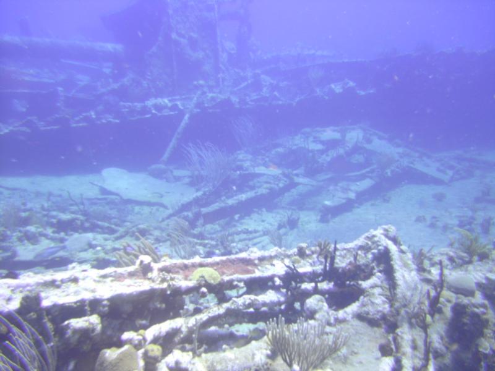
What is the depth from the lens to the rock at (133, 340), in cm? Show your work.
Edge pixels: (120, 339), (146, 340)
Actual size parallel to the image plane: about 23.7 cm
Size in the image = sqrt((146 - 120)^2 + (340 - 339)^2) = 26 px
Focal length: about 270 px
Distance = focal length * actual size / size in the image = 270 * 23.7 / 26 = 246.1 cm
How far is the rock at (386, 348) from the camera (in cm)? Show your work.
Edge pixels: (385, 340), (385, 356)
Actual size parallel to the image plane: about 16.8 cm
Size in the image = 356 - 340 = 16 px
Distance = focal length * actual size / size in the image = 270 * 16.8 / 16 = 283.5 cm
